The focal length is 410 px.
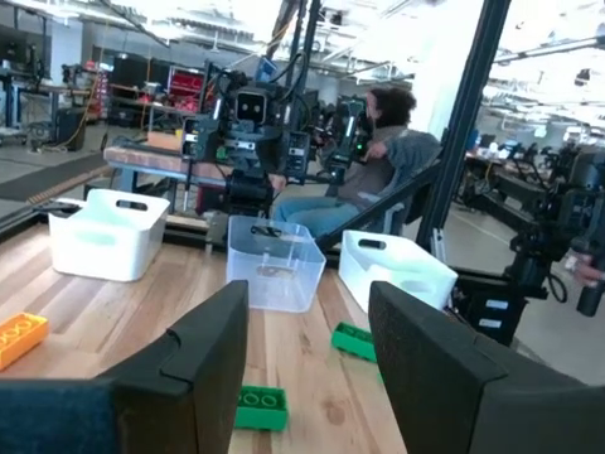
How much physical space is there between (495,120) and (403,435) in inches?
203.90

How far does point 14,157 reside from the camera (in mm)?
4300

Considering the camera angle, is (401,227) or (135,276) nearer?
(135,276)

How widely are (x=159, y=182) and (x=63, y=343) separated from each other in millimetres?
1545

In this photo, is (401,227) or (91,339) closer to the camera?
(91,339)

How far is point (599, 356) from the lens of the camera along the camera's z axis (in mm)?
2819

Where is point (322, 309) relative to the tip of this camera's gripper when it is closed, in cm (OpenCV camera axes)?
(2.4, 10.3, 50.0)

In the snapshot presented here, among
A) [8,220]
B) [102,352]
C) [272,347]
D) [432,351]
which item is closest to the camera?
[432,351]

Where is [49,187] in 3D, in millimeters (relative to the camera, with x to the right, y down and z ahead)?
(-2344, -368, 3628)

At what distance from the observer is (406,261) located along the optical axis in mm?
757

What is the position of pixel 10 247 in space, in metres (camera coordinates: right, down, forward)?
(-0.441, 0.031, 0.586)

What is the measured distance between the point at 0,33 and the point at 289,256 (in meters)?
5.297

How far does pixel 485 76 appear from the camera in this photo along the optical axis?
74.1 cm

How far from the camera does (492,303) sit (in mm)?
867

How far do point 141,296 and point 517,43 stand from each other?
506.4 centimetres

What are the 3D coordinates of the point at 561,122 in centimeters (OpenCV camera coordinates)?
(274.0, -110.4, 447.8)

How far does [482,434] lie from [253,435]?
1.079ft

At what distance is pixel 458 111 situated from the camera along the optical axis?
2.504ft

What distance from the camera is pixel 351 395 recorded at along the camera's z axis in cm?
43.0

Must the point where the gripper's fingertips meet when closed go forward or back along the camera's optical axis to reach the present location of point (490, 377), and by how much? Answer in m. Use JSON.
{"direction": "back", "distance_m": 0.047}

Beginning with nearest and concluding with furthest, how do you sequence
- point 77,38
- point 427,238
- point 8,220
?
point 8,220 → point 427,238 → point 77,38

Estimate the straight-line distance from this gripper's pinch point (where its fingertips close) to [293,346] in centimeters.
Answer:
40.8

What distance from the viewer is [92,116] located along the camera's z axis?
4.532 m

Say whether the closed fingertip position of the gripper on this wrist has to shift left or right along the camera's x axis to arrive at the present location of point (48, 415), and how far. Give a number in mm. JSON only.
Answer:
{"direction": "left", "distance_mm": 25}

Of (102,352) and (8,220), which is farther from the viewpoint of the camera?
(8,220)

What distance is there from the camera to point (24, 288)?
1.604ft

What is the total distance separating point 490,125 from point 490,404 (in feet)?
17.017
